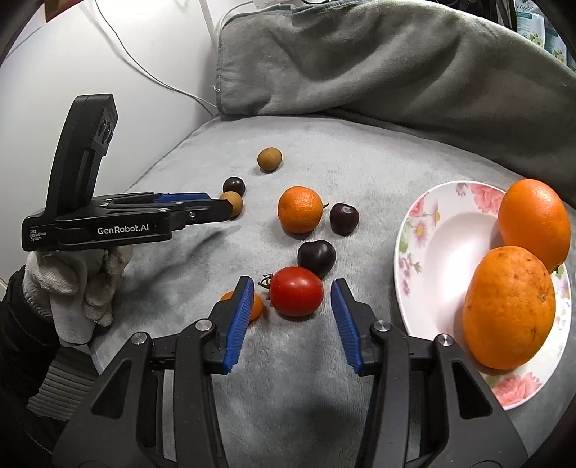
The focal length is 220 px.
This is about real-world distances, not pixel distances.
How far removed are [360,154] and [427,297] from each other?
0.589 ft

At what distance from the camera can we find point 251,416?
0.10 m

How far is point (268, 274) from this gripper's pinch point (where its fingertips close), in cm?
3.6

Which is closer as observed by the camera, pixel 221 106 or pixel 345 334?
pixel 345 334

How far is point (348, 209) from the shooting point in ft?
0.55

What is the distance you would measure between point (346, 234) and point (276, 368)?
0.369 ft

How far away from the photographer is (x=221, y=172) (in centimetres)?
26.7

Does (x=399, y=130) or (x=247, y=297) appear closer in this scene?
(x=247, y=297)

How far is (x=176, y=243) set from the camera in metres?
0.20

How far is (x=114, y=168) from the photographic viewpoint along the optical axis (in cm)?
27.7

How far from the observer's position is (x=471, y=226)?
0.14 metres

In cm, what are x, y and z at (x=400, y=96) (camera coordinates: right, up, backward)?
(14.5, 17.2, -22.8)

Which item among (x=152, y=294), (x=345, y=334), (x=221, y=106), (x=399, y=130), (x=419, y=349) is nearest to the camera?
(x=419, y=349)

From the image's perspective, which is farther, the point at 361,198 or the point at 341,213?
the point at 361,198

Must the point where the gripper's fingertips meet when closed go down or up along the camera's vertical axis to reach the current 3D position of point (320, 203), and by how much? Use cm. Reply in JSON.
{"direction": "up", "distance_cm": 5.5}

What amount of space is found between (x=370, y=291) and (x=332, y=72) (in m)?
0.29

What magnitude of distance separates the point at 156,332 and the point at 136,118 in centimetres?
34.3

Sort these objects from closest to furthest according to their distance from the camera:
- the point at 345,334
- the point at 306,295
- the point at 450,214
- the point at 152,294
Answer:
the point at 345,334 < the point at 306,295 < the point at 450,214 < the point at 152,294

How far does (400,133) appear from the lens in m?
0.26

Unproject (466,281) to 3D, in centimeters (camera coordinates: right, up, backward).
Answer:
(12.9, -3.9, -12.0)

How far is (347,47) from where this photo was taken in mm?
213

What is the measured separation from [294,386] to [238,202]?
0.16 meters

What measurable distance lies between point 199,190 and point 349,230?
0.598ft

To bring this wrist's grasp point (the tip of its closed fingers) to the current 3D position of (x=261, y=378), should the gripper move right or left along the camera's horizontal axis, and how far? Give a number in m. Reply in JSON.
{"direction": "left", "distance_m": 0.018}

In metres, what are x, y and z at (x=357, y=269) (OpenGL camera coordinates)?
(0.048, -0.030, -0.152)

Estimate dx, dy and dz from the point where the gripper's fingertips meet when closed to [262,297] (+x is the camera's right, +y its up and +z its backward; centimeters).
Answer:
(-2.0, -1.3, -1.9)

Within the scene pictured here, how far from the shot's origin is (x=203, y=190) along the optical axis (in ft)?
0.82
